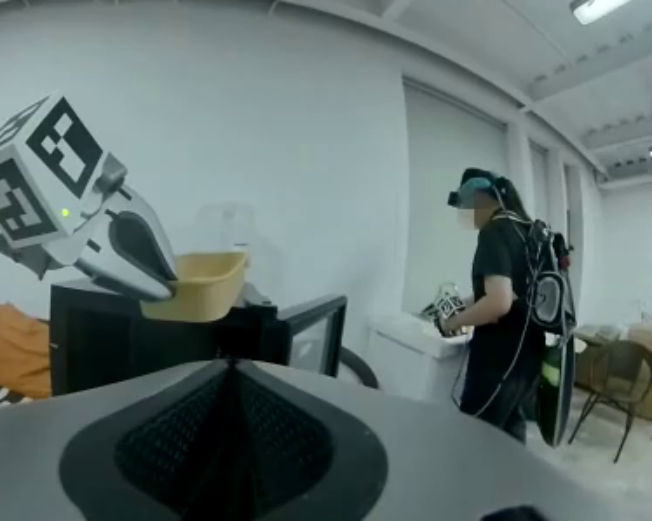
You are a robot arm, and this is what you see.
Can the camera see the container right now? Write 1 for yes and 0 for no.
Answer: 1
